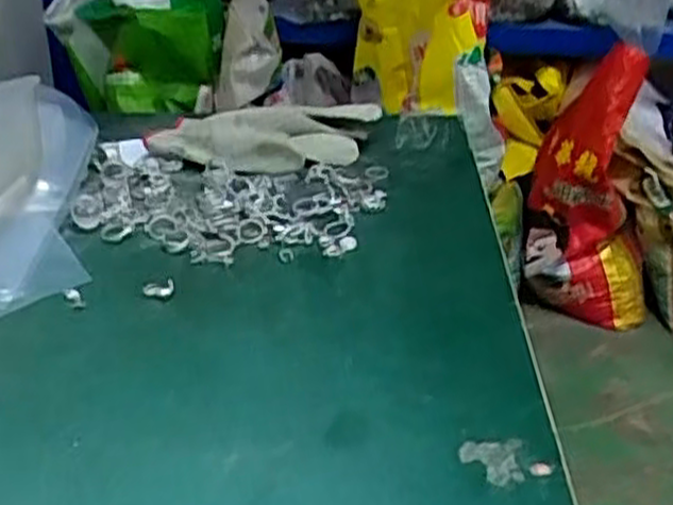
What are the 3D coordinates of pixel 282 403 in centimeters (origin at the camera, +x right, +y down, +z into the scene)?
(-3.0, 8.5, 46.7)

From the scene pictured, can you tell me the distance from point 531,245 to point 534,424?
4.481 ft

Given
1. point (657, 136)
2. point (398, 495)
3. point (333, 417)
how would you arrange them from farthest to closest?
1. point (657, 136)
2. point (333, 417)
3. point (398, 495)

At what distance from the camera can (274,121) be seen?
2.392 feet

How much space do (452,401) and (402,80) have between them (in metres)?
1.272

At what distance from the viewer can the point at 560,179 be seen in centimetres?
167.6

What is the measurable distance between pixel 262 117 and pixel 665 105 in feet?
5.004

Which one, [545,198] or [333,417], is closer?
[333,417]

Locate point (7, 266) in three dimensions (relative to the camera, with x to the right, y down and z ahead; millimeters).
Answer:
(-223, 9, 567)

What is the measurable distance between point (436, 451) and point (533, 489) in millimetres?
52

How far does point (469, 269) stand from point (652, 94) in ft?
5.210

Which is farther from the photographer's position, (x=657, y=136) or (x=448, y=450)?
(x=657, y=136)

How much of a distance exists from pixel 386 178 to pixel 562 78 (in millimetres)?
1271

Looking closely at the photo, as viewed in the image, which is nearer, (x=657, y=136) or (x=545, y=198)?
(x=545, y=198)

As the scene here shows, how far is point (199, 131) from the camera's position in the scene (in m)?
0.722

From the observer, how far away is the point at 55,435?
1.455 ft

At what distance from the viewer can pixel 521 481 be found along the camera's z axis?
0.418 meters

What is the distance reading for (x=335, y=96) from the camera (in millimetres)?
1891

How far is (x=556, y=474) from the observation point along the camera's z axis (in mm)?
418

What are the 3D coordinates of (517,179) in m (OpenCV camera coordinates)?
(0.394, -0.160, 1.817)

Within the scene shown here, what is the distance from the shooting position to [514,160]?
1.853m

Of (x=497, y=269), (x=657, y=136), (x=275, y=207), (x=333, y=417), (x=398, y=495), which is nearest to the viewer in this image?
(x=398, y=495)

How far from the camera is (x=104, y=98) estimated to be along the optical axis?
1.697 metres
